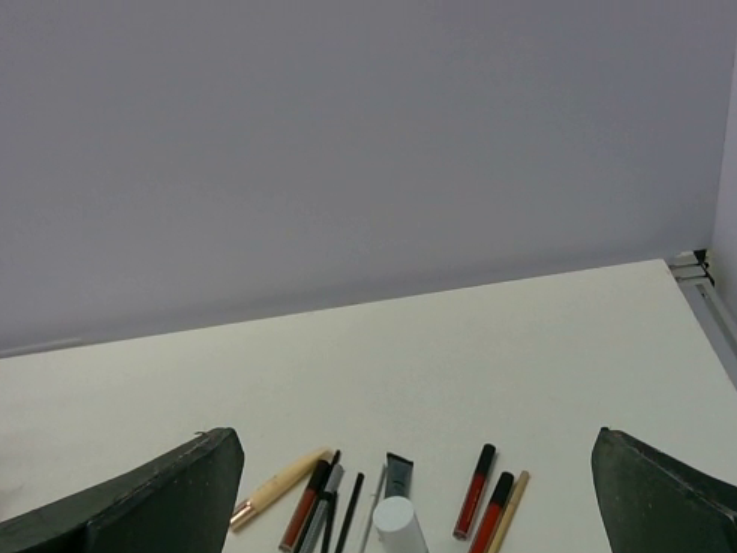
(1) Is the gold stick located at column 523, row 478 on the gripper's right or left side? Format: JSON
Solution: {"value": "right"}
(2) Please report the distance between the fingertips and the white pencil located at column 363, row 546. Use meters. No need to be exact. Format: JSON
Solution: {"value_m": 0.41}
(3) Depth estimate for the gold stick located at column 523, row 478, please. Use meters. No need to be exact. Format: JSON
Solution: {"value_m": 0.55}
